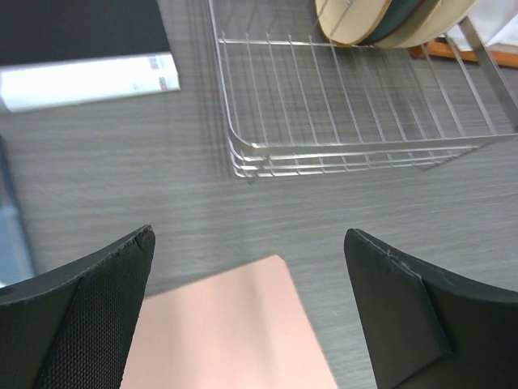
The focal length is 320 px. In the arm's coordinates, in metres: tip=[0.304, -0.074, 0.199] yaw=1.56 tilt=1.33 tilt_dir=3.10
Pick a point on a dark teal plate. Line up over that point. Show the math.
Dark teal plate: pixel (396, 12)
Going straight down, the gripper lands at: (228, 293)
Gap right in the image: about 0.182 m
Gap up in the image: about 0.312 m
Image right, in the arm's axes = (cos(yaw), sin(yaw)) = (cos(1.56), sin(1.56)) = (0.011, 1.000)
Image up, in the arm's axes = (-sin(yaw), cos(yaw)) = (-1.000, 0.011)
Move = gap right * image right + gap up * image up = 0.182 * (0.011, 1.000) + 0.312 * (-1.000, 0.011) = (-0.310, 0.185) m
Target = tip + move = (0.304, -0.074) + (-0.310, 0.185) = (-0.006, 0.111) m
Distance to move = sqrt((-0.310)^2 + 0.185^2) = 0.361 m
Lined up already (within 0.02 m)? 0.361 >= 0.02, so no
